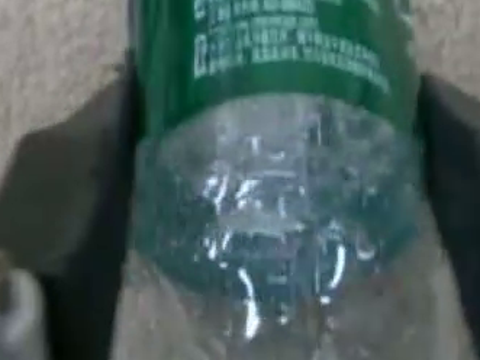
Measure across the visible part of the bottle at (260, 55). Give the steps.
Physical size ≈ 4.8 cm
Opposite edges: (135, 55), (412, 55)
Size in the image = 412 - 135 = 277 px
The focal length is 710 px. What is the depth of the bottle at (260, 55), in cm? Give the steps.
Depth = focal length · physical size / size in the image = 710 · 4.8 / 277 = 12.3 cm
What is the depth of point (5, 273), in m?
0.08
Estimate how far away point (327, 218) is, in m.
0.11
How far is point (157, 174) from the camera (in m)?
0.12
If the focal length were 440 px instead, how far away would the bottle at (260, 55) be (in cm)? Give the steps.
Depth = focal length · physical size / size in the image = 440 · 4.8 / 277 = 7.6 cm
